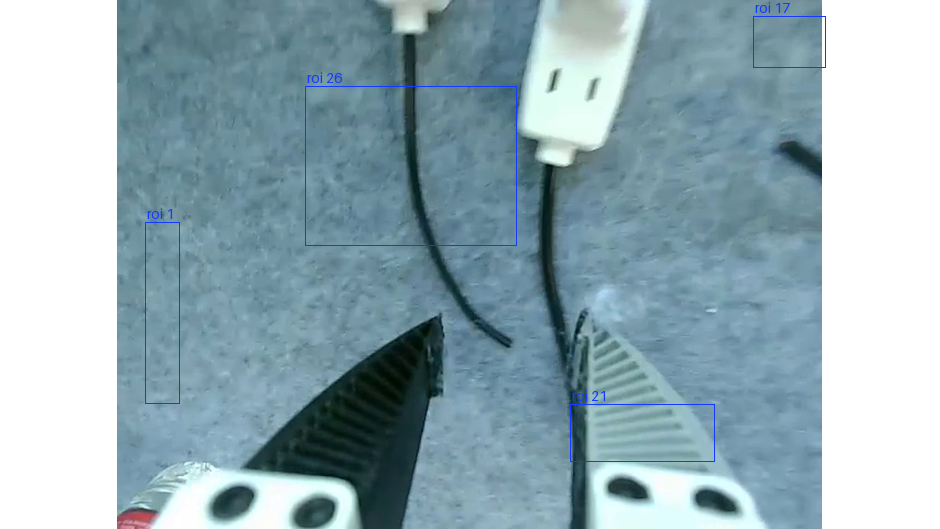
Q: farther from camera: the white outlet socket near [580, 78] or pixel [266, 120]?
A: The farther one is pixel [266, 120].
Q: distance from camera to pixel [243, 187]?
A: 0.203 m from the camera.
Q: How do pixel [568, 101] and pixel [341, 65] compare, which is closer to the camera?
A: It looks like pixel [568, 101] is nearer.
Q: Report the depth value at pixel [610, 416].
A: It's 0.092 m away.
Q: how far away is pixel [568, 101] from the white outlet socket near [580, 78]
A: Best guess: 0.007 m.
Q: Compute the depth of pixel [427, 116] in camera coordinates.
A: 0.181 m or so.
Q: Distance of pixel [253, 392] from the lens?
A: It's about 0.238 m away.
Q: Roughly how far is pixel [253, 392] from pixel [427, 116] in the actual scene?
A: Looks like 0.155 m.
